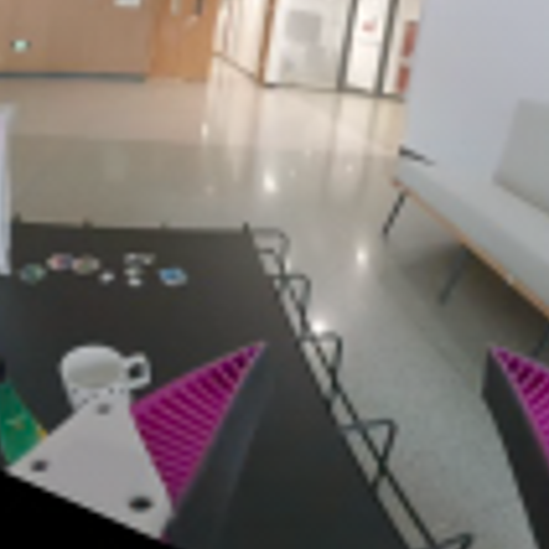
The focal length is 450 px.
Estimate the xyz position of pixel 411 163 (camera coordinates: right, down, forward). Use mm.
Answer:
(643, -521, 2023)

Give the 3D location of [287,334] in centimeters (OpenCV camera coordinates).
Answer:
(2.0, 10.6, 80.5)

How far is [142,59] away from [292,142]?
4.158 metres

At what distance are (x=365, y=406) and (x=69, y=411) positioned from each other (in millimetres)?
804

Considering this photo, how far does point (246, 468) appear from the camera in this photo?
1.753 ft

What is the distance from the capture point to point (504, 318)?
5.203ft

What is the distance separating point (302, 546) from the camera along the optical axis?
1.415ft

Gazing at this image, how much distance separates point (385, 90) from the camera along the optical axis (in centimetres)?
718.8

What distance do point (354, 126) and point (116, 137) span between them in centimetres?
300.0

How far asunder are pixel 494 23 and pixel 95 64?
6.372m

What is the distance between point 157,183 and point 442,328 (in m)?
1.866

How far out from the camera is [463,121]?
2978 mm

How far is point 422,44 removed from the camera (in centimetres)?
342.9

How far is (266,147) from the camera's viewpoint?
12.743ft

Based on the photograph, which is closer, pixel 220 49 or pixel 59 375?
pixel 59 375

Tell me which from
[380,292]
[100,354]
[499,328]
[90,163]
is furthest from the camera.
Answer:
[90,163]

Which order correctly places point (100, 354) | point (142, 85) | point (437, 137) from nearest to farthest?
point (100, 354), point (437, 137), point (142, 85)

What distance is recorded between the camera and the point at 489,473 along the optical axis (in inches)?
36.13

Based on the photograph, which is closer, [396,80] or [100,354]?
[100,354]

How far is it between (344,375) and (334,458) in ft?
2.398

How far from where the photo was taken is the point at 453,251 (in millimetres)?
2181

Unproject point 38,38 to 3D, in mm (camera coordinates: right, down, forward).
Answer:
(-4270, -3561, 6128)

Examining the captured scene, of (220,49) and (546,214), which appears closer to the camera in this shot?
(546,214)
